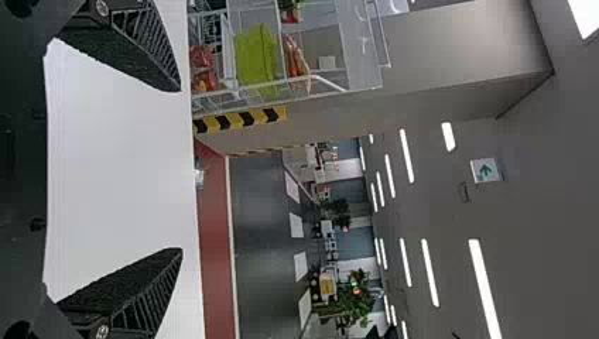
So is pixel [212, 180] further from the camera than 700cm, would you say?
(A) No
(B) Yes

A

Depth estimate for pixel [335, 33], please.
(A) 242cm
(B) 426cm
(C) 749cm

A

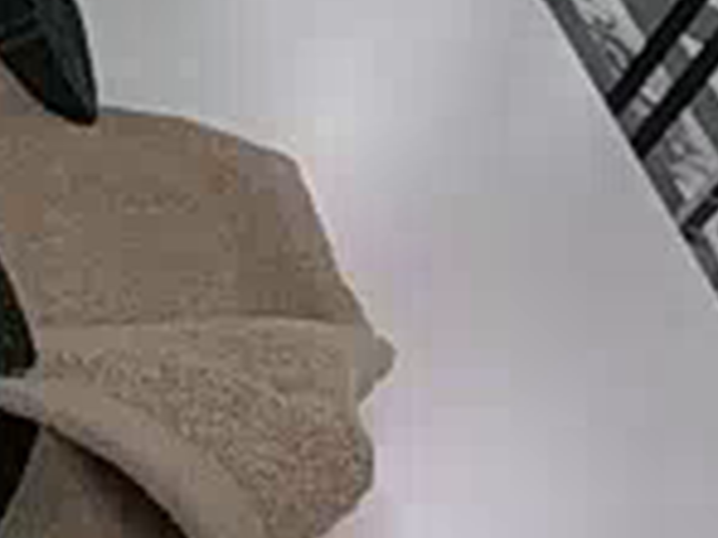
So is pixel [312, 167] further from the camera than 30cm, would you say?
(A) No
(B) Yes

B

Depth estimate for pixel [715, 404], please.
(A) 60cm
(B) 88cm
(C) 40cm

A

